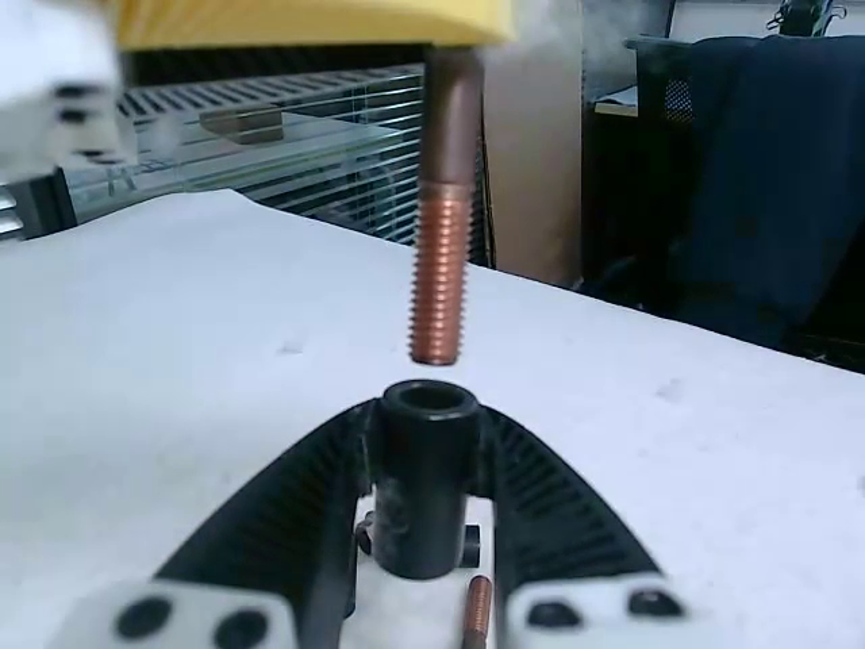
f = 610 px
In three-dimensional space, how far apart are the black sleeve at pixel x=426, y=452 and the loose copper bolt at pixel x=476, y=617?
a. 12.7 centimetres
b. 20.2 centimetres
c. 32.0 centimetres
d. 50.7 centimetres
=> a
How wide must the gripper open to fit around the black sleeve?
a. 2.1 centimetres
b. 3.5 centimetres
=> a
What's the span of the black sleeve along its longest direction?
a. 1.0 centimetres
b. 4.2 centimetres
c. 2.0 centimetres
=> b
